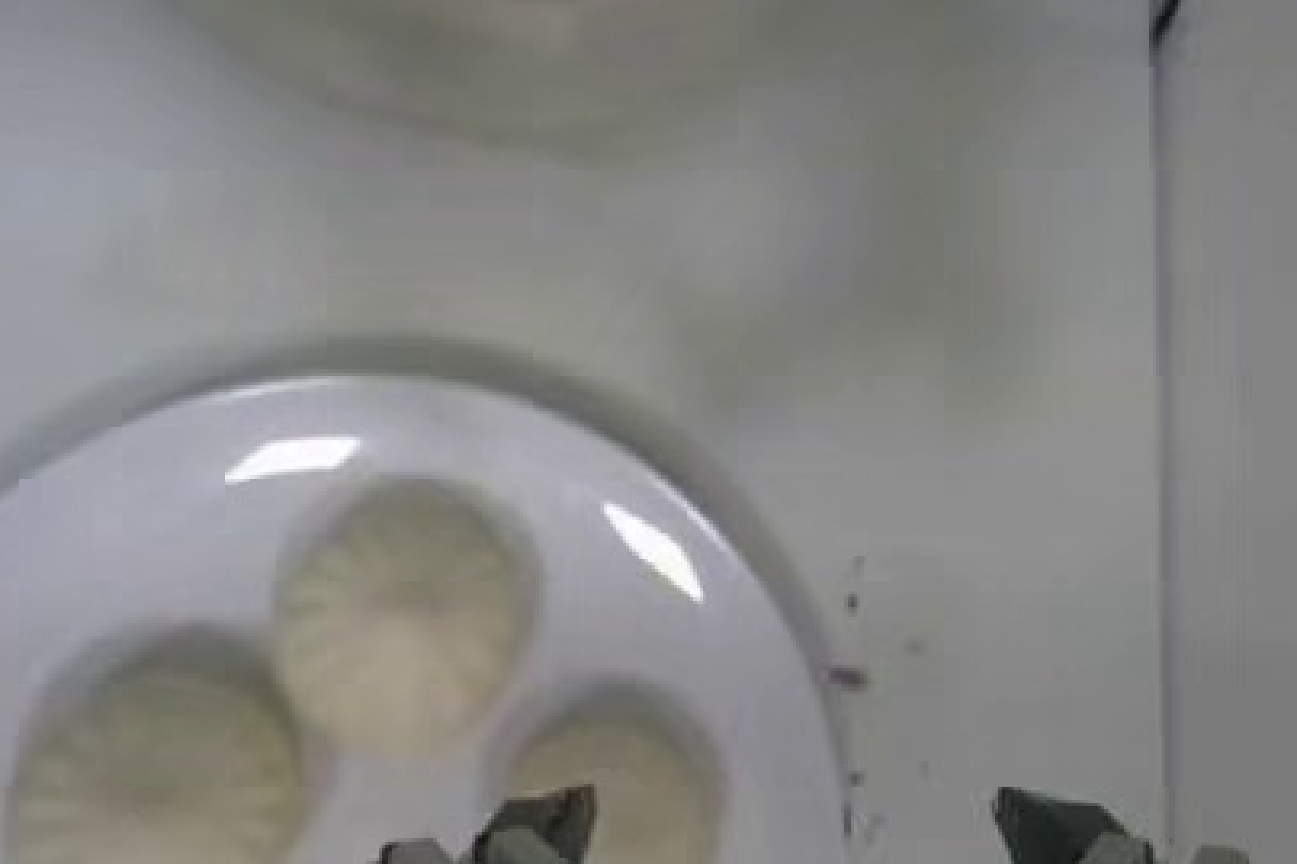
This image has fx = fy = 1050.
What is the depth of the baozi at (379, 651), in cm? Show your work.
Actual size ≈ 8.8 cm
Edges: (316, 730), (489, 518)
Size in the image = sqrt((489 - 316)^2 + (730 - 518)^2) = 274 px
Depth = focal length * actual size / size in the image = 1050 * 8.8 / 274 = 33.7 cm
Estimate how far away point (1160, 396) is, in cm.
43.9
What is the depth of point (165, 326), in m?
0.341
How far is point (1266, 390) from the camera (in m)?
0.441
